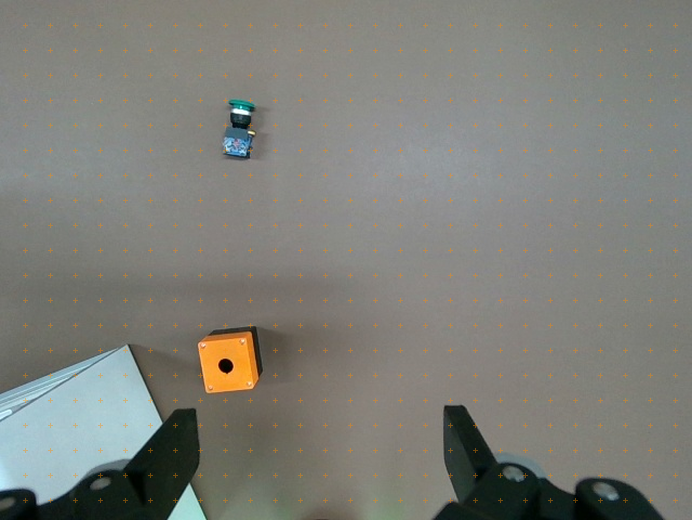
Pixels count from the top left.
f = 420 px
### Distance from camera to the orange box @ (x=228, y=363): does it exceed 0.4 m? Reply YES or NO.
YES

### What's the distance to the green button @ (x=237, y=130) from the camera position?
approximately 0.599 m

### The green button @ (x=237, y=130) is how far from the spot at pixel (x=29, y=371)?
approximately 0.523 m

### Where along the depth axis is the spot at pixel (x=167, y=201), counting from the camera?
approximately 0.643 m

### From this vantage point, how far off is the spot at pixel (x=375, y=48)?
approximately 0.608 m

